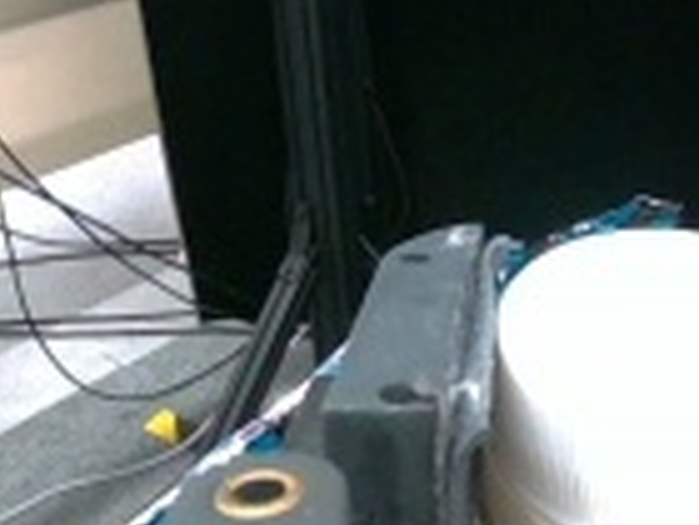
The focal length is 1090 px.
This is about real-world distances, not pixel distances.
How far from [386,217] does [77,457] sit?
1.898ft

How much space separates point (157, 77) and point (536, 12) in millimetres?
481

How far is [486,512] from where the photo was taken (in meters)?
0.080

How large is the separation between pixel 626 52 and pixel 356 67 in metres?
0.378

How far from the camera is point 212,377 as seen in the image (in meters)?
1.819

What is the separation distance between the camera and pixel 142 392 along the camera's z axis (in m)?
1.806

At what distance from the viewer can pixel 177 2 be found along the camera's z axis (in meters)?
1.364

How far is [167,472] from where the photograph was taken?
1630 millimetres

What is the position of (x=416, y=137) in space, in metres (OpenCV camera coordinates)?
(0.094, -0.166, 1.447)

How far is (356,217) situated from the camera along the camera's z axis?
1498 mm

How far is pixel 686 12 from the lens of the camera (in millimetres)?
1109

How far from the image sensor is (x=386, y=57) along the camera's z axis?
142.0 centimetres

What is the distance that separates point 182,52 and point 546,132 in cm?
46.2

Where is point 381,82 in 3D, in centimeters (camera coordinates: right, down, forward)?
(4.8, -23.7, 144.2)

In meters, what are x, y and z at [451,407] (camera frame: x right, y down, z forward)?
(0.007, 0.010, 0.076)

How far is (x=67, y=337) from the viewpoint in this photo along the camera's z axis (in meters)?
1.974
